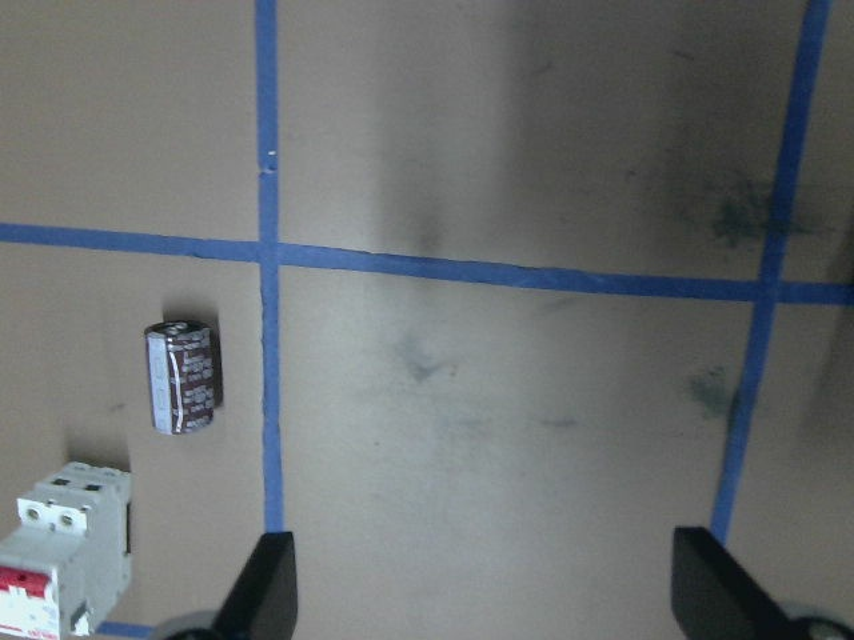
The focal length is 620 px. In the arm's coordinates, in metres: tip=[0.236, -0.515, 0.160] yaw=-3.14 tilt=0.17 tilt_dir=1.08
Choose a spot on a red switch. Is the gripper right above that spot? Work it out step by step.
Red switch: at (34, 583)
Where the gripper would land: (480, 356)
Gap right in the picture ≈ -0.206 m
Gap up in the picture ≈ -0.094 m
Picture right, in the arm's axes = (cos(yaw), sin(yaw)) = (cos(-3.14), sin(-3.14)) = (-1.000, -0.002)
Picture up, in the arm's axes = (-sin(yaw), cos(yaw)) = (0.002, -1.000)
Move = gap right × picture right + gap up × picture up = -0.206 × (-1.000, -0.002) + (-0.094) × (0.002, -1.000) = (0.206, 0.094) m
New position = tip + move = (0.236, -0.515) + (0.206, 0.094) = (0.442, -0.421) m
Distance to move = √(0.206² + 0.094²) = 0.226 m
Lined up (within 0.02 m)? 0.226 ≥ 0.02, so no
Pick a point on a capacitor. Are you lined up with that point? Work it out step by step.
Capacitor: at (179, 350)
Where the gripper would land: (480, 356)
Gap right in the picture ≈ -0.143 m
Gap up in the picture ≈ 0.009 m
Picture right, in the arm's axes = (cos(yaw), sin(yaw)) = (cos(-3.14), sin(-3.14)) = (-1.000, -0.002)
Picture up, in the arm's axes = (-sin(yaw), cos(yaw)) = (0.002, -1.000)
Move = gap right × picture right + gap up × picture up = -0.143 × (-1.000, -0.002) + 0.009 × (0.002, -1.000) = (0.143, -0.009) m
New position = tip + move = (0.236, -0.515) + (0.143, -0.009) = (0.379, -0.524) m
Distance to move = √(0.143² + (-0.009)²) = 0.143 m
Lined up (within 0.02 m)? 0.143 ≥ 0.02, so no
